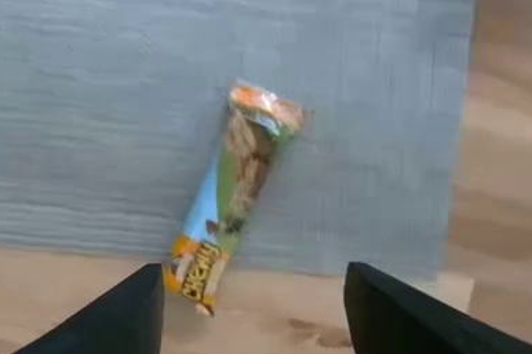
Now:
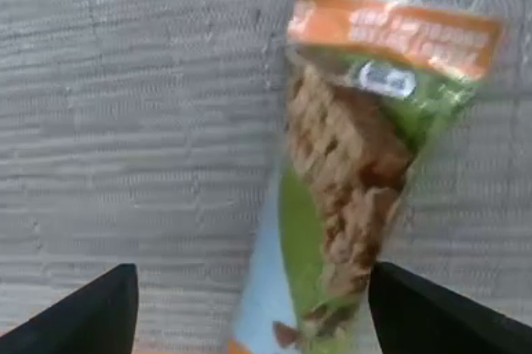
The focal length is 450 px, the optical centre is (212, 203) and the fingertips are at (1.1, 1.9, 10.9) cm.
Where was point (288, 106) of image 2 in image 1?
[228, 123]
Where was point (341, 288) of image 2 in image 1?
[238, 207]
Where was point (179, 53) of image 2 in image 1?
[180, 96]
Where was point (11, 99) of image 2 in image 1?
[81, 98]
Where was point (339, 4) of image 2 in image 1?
[252, 89]
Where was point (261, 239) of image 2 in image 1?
[207, 177]
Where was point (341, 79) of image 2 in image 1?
[249, 118]
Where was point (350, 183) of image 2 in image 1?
[249, 157]
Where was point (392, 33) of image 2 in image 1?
[270, 106]
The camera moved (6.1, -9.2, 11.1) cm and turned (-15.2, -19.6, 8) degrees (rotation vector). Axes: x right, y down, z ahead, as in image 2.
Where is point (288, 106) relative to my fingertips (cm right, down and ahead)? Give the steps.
Match in image 1: (228, 123)
Lens distortion: small
With the camera's turn undone = (228, 123) rotated by (15.2, 19.6, -8) degrees = (377, -36)
Shift in y = -36 − 106 = -142 px
Pixels from centre = -36 − 203 = -239 px
Depth = (focal length × move down − pixels from centre × move ahead) / shift = (450 × (-9.2) − (-239) × 11.1) / (-142) = (-4140 − (-2652.9)) / (-142) = -1487.1 / (-142) = 10.5 cm
Right of the camera = (x − centre x) × depth / focal length = (288 − 212) × 10.5 / 450 = 1.8 cm
Down from the camera = (y − centre y) × depth / focal length = (106 − 203) × 10.5 / 450 = -2.3 cm
Offset = (right, down, depth) − fingertips = (1.8, -2.3, 10.5) − (1.1, 1.9, 10.9) = (0.7, -4.2, -0.4) cm
Would the fingertips close on that exact spot? no
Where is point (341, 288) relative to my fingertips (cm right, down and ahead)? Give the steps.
Match in image 1: (238, 207)
Lens distortion: small
With the camera's turn undone = (238, 207) rotated by (15.2, 19.6, -8) degrees = (398, 63)
Shift in y = 63 − 288 = -225 px
Pixels from centre = 63 − 203 = -140 px
Depth = (focal length × move down − pixels from centre × move ahead) / shift = (450 × (-9.2) − (-140) × 11.1) / (-225) = (-4140 − (-1554)) / (-225) = -2586 / (-225) = 11.5 cm
Right of the camera = (x − centre x) × depth / focal length = (341 − 212) × 11.5 / 450 = 3.3 cm
Down from the camera = (y − centre y) × depth / focal length = (288 − 203) × 11.5 / 450 = 2.2 cm
Offset = (right, down, depth) − fingertips = (3.3, 2.2, 11.5) − (1.1, 1.9, 10.9) = (2.2, 0.3, 0.6) cm
Would the fingertips close on that exact spot? maybe
